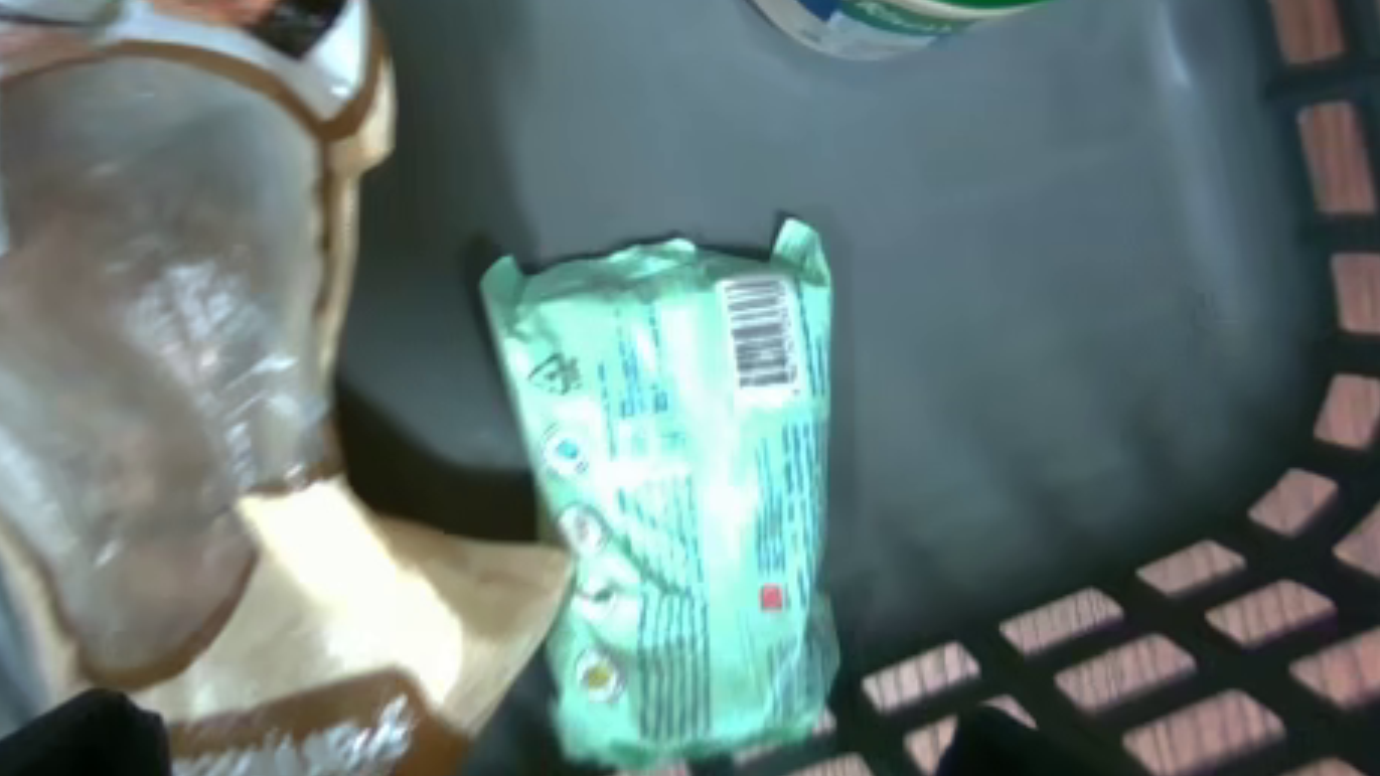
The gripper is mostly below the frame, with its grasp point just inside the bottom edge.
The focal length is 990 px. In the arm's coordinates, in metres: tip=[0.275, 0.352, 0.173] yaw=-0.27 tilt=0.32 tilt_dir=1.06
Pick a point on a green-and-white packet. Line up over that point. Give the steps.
Green-and-white packet: pixel (665, 339)
Where the gripper would land: (494, 453)
Offset right in the image ~ 0.036 m
Offset up in the image ~ 0.030 m
Image right, in the arm's axes = (cos(yaw), sin(yaw)) = (cos(-0.27), sin(-0.27)) = (0.964, -0.267)
Image up, in the arm's axes = (-sin(yaw), cos(yaw)) = (0.267, 0.964)
Move = offset right * image right + offset up * image up = 0.036 * (0.964, -0.267) + 0.030 * (0.267, 0.964) = (0.043, 0.019) m
New position = tip + move = (0.275, 0.352) + (0.043, 0.019) = (0.318, 0.371) m
Length of the move = sqrt(0.043**2 + 0.019**2) = 0.047 m
Lined up to begin with (within 0.02 m)? 0.047 >= 0.02, so no
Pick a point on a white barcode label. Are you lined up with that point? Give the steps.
White barcode label: pixel (759, 297)
Where the gripper would land: (494, 453)
Offset right in the image ~ 0.058 m
Offset up in the image ~ 0.039 m
Image right, in the arm's axes = (cos(yaw), sin(yaw)) = (cos(-0.27), sin(-0.27)) = (0.964, -0.267)
Image up, in the arm's axes = (-sin(yaw), cos(yaw)) = (0.267, 0.964)
Move = offset right * image right + offset up * image up = 0.058 * (0.964, -0.267) + 0.039 * (0.267, 0.964) = (0.066, 0.022) m
New position = tip + move = (0.275, 0.352) + (0.066, 0.022) = (0.341, 0.374) m
Length of the move = sqrt(0.066**2 + 0.022**2) = 0.070 m
Lined up (within 0.02 m)? 0.070 >= 0.02, so no
